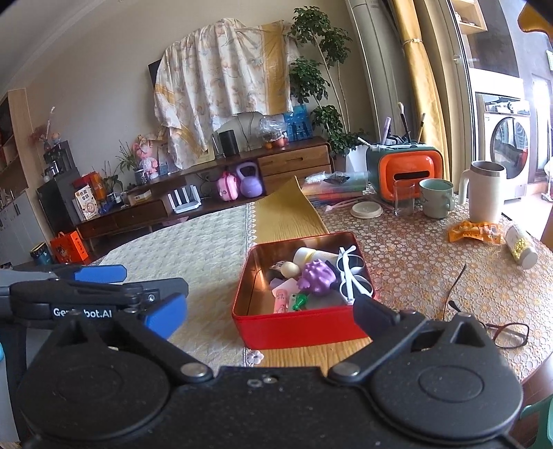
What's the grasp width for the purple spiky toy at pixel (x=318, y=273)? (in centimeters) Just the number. 4.5
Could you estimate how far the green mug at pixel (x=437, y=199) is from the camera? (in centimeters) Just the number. 47.8
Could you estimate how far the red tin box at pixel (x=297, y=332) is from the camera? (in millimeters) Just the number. 300
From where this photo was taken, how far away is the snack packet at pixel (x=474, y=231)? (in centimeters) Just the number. 39.3
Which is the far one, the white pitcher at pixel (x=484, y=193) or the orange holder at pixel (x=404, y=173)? orange holder
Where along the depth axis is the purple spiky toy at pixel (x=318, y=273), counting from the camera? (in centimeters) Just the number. 33.2
